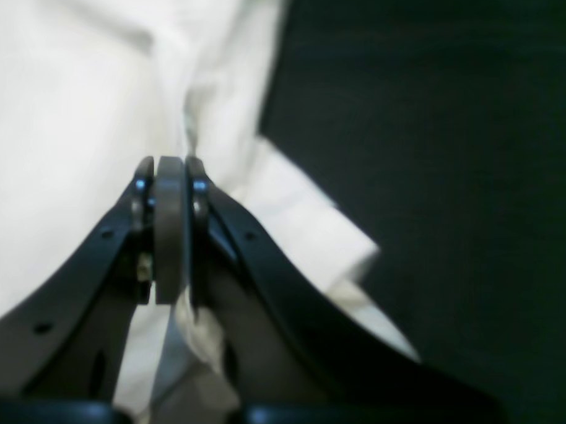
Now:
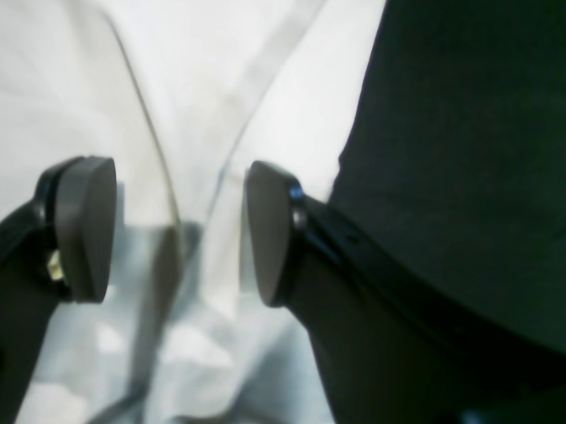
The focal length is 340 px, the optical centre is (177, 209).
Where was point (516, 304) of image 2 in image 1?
[532, 137]
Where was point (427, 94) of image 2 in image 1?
out of view
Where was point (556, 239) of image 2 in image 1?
[563, 54]
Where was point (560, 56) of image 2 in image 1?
out of view
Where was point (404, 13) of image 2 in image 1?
out of view
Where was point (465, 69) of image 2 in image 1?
out of view
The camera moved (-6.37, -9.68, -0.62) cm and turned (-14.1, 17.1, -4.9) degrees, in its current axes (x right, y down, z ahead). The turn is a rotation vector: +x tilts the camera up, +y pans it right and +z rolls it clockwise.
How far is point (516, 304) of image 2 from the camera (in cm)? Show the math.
Same point in image 1: (532, 137)
Lens distortion: too large to triangulate
Depth by eye ≈ 15.8 cm
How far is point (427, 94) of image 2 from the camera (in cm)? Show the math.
Same point in image 1: out of view, so can't triangulate
Depth by eye ≈ 14.8 cm
